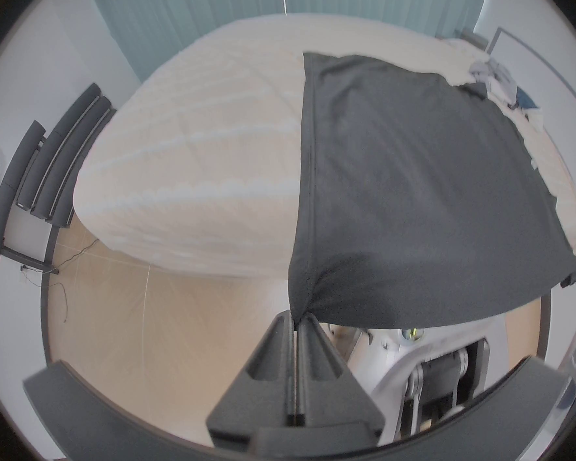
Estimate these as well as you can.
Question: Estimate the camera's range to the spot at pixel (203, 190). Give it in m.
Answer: 0.159

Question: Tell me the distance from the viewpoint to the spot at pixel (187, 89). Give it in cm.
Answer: 22.9

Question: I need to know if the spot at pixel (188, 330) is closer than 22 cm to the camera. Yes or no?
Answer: no

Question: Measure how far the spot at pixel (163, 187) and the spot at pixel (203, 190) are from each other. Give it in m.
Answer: 0.057

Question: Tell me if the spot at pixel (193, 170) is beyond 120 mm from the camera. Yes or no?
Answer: yes

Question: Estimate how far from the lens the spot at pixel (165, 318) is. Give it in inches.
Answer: 20.9

